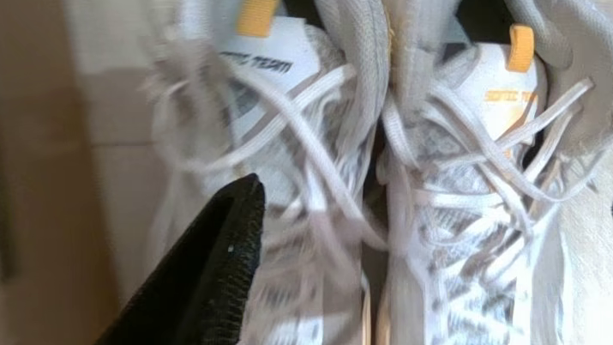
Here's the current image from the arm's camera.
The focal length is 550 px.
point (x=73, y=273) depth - 0.323 meters
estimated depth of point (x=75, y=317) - 0.315 meters
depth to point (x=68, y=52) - 0.370 meters
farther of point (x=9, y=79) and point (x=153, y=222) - Point (x=153, y=222)
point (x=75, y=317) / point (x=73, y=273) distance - 0.024 meters
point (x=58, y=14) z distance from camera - 0.372 meters
